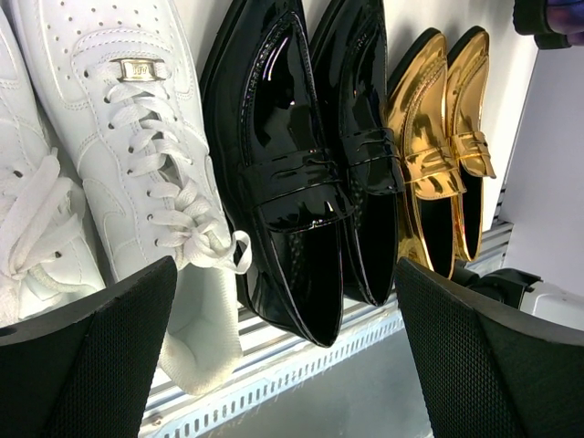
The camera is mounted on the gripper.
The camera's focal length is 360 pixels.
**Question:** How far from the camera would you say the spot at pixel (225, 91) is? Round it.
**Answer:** 10 in.

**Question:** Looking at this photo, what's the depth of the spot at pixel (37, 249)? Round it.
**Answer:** 6 in.

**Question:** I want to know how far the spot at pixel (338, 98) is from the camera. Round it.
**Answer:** 12 in.

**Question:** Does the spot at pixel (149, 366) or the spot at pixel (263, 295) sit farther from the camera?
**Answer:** The spot at pixel (263, 295).

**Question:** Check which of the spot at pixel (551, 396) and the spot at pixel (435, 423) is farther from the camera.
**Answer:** The spot at pixel (435, 423).

